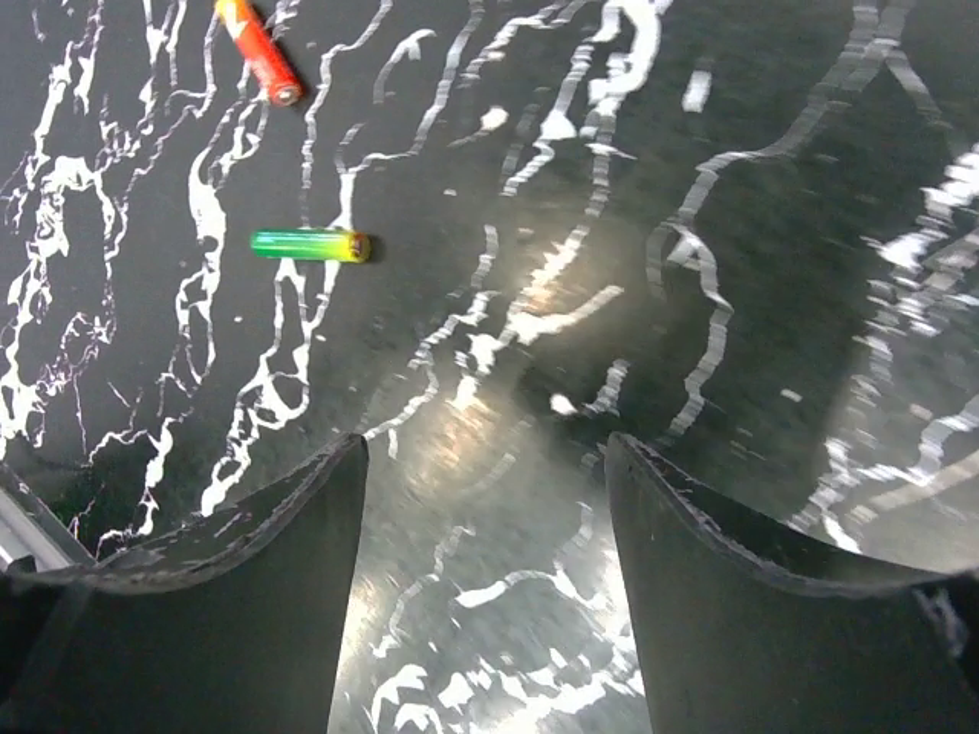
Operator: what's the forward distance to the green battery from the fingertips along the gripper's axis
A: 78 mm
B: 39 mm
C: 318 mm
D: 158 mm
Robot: A
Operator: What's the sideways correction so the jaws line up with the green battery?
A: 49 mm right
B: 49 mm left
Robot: B
